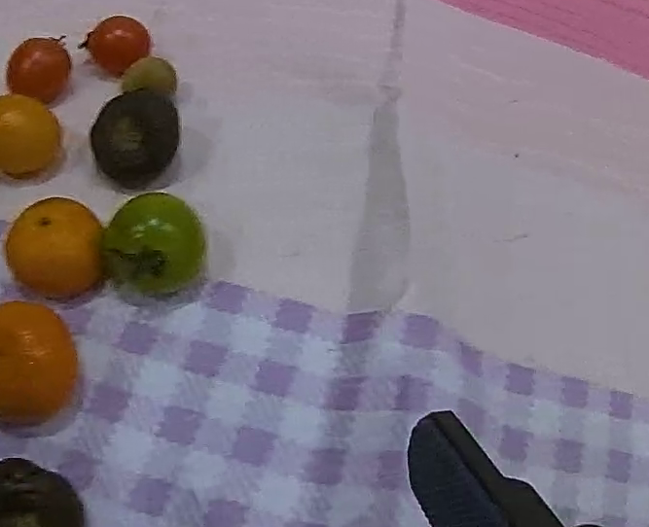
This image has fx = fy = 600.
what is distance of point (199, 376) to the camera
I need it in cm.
It's roughly 20.1 centimetres from the lens.

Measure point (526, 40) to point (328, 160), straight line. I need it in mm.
Best guess: 190 millimetres.

